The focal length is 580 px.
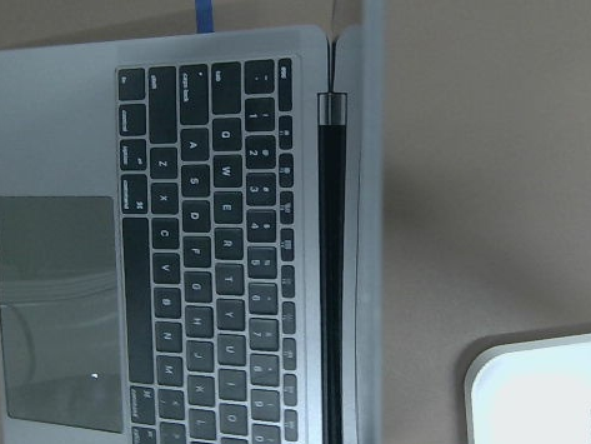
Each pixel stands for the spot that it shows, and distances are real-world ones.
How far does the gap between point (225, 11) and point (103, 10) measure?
7.3cm

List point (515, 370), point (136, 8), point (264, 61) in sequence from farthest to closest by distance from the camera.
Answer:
point (515, 370) → point (136, 8) → point (264, 61)

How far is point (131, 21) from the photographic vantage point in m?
0.353

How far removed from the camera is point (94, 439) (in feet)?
1.230

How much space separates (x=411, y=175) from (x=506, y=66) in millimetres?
92

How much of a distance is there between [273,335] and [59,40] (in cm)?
21.8

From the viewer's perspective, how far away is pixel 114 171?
350mm

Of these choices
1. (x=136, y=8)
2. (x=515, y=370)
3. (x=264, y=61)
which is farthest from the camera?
(x=515, y=370)

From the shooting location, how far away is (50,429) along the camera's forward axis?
37.9cm

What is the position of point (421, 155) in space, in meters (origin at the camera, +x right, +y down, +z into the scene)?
(0.082, -0.043, 0.373)

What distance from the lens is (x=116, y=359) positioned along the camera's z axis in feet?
1.193

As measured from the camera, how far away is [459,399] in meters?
0.397

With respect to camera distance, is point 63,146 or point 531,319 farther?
point 531,319

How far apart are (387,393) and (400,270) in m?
0.085

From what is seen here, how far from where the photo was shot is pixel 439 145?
14.69 inches

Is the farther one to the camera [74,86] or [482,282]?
[482,282]

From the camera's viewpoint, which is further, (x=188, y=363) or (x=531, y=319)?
(x=531, y=319)

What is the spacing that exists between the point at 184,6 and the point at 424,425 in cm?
31.6

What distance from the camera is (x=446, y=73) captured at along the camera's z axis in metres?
0.368

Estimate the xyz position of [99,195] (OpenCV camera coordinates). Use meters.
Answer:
(-0.118, -0.016, 0.353)

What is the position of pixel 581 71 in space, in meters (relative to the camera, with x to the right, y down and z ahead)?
(0.187, -0.098, 0.372)

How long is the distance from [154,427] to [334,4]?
0.932 feet

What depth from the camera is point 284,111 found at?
1.080 feet
